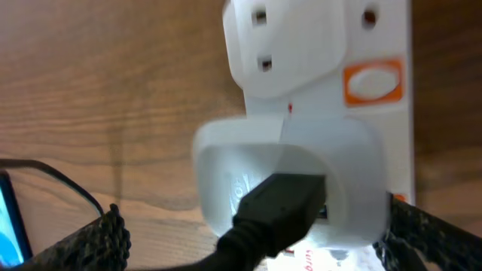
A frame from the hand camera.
Depth-wise, along the approach, the phone @ (16, 251) lies in front of the fingers by 13 cm.
For the jaws to point directly at the phone @ (16, 251), the camera frame direction is down.
The off-center distance of the phone @ (16, 251) from the gripper centerline is 27 cm to the left.
